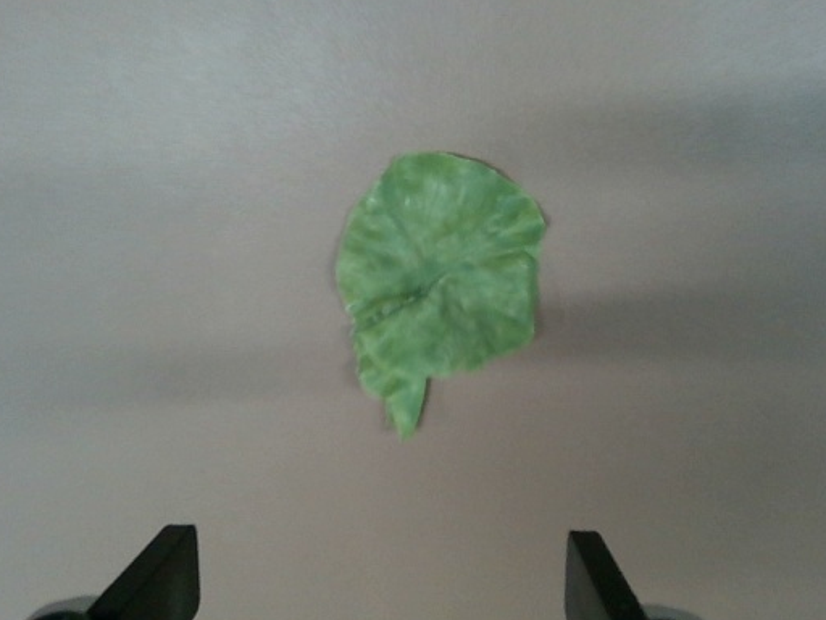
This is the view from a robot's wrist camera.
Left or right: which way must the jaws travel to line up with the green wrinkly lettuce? right
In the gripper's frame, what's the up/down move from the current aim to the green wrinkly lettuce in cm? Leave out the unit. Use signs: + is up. 8
